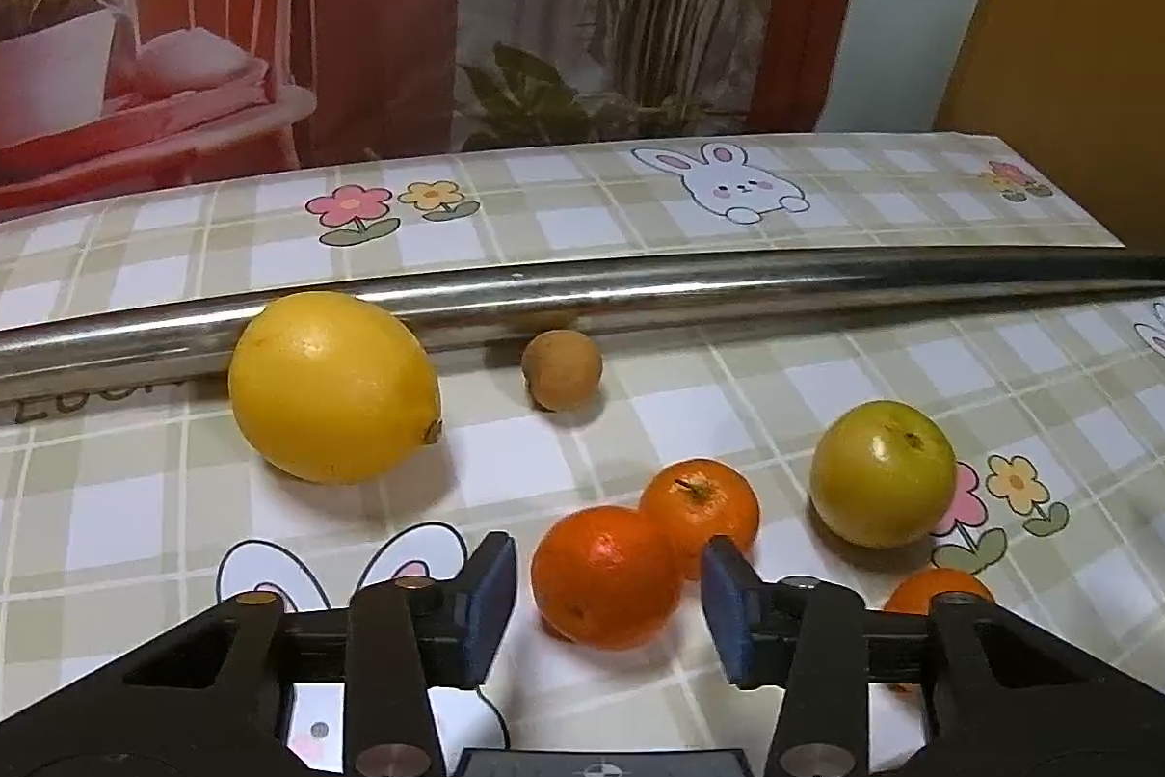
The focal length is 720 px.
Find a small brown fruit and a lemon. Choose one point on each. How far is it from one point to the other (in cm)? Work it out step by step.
Small brown fruit: pixel (562, 372), depth ≈ 22.9 cm
Lemon: pixel (335, 388), depth ≈ 17.9 cm
Difference in the image plane ≈ 5.7 cm
Depth difference = 22.9 - 17.9 = 5.0 cm
Distance = sqrt(difference in the image plane^2 + depth difference^2) = sqrt(5.7^2 + 5.0^2) = 7.6 cm
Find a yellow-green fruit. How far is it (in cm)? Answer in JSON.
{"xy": [885, 470], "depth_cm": 19.1}
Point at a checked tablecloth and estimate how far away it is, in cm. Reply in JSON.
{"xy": [138, 499], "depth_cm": 18.7}
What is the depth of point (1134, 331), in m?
0.340
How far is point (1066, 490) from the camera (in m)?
0.246
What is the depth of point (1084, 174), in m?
0.494
